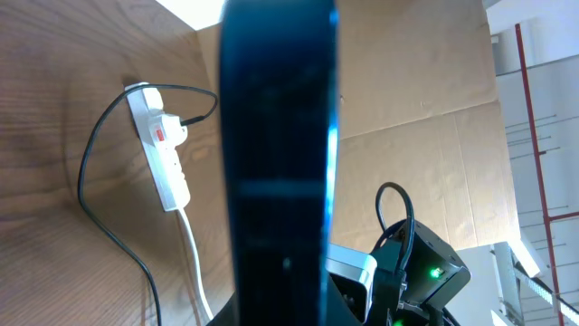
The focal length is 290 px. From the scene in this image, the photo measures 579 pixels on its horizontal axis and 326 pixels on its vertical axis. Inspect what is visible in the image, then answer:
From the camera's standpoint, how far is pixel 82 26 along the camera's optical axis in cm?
38.6

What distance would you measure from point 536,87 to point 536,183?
3.291 ft

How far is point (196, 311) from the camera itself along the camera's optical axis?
49.9 centimetres

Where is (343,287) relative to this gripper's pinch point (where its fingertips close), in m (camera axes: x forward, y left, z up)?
(0.081, -0.032, -0.041)

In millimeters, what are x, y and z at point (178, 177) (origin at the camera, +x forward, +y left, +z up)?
(499, 192, -25)

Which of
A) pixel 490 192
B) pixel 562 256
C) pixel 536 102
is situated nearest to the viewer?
pixel 490 192

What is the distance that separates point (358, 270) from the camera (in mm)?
174

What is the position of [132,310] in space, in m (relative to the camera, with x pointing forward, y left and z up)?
(0.355, 0.194, -0.179)

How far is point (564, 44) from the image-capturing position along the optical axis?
2554 millimetres

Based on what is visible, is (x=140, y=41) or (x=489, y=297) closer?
(x=140, y=41)

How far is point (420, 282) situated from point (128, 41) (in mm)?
545

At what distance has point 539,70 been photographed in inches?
113.94

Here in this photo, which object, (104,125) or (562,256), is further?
(562,256)

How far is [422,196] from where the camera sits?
0.879 meters

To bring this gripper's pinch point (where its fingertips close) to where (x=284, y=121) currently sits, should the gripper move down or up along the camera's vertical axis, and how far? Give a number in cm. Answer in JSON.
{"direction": "up", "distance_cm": 4.0}

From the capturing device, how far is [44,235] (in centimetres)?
26.9

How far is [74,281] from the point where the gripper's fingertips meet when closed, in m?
0.301

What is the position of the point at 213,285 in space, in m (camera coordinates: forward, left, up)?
(0.584, 0.157, -0.244)

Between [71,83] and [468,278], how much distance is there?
18.18 inches

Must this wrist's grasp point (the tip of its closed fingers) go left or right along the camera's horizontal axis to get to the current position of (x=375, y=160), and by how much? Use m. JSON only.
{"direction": "right", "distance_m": 0.252}

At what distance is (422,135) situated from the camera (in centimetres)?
85.0

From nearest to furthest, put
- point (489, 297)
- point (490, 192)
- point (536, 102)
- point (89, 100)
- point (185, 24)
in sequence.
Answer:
point (89, 100), point (185, 24), point (490, 192), point (536, 102), point (489, 297)

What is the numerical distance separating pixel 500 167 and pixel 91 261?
97.9 centimetres

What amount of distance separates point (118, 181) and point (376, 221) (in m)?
0.730

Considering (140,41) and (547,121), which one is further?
(547,121)

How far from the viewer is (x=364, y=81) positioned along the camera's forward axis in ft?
2.758

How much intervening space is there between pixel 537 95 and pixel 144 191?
3759 mm
